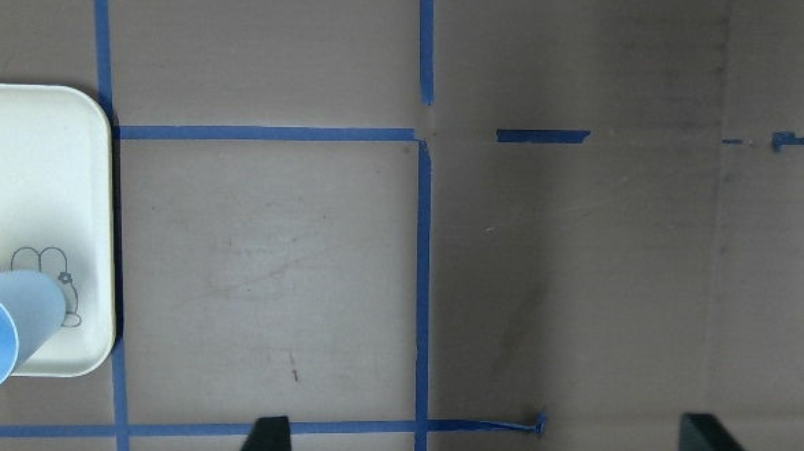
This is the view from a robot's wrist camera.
The lateral correction needed for the cup at (30, 295) is to the left.
Ignoring sideways offset, the cup at (30, 295) is ahead of the fingertips along the tool axis by 0.279 metres.
